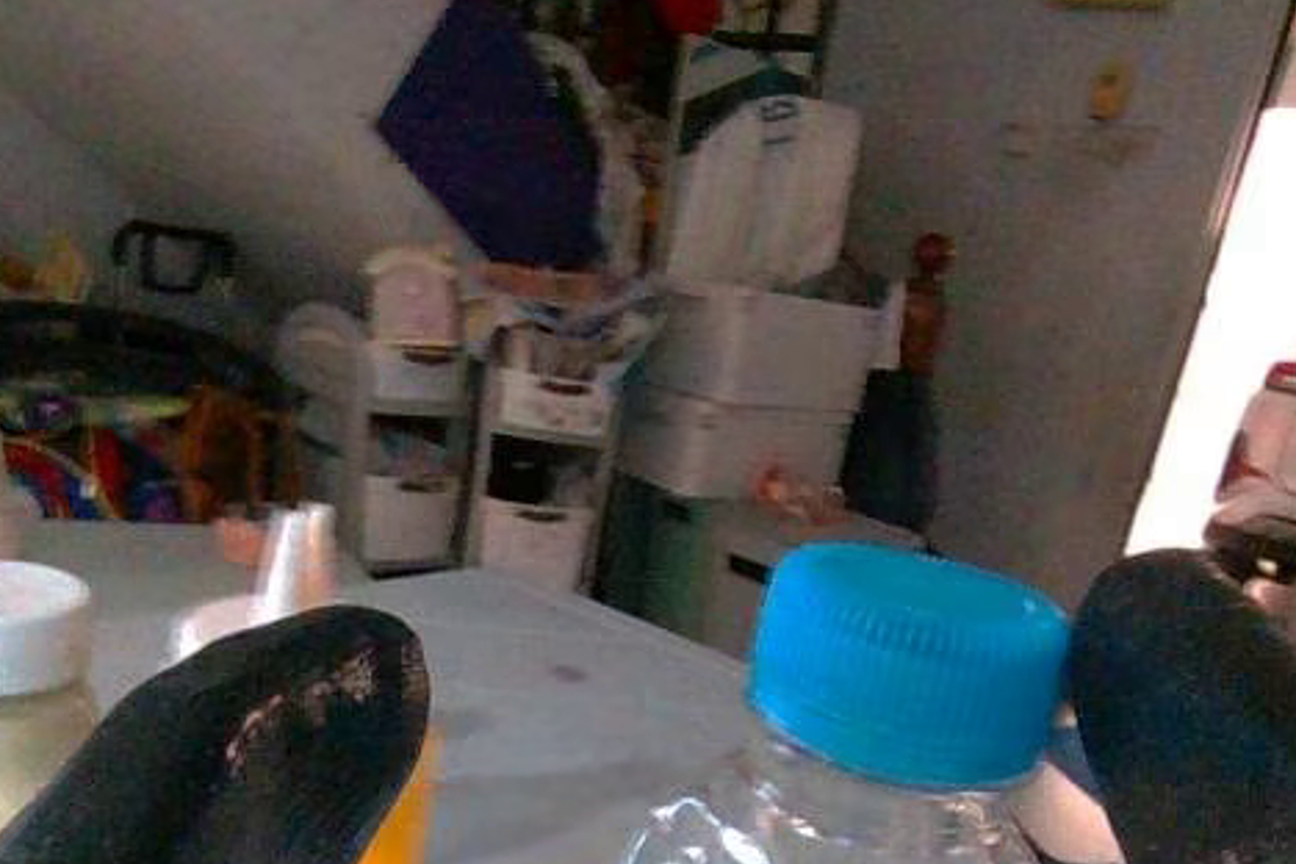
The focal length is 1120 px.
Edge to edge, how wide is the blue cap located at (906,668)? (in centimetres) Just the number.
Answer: 2.8
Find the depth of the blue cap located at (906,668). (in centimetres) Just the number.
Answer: 9.7
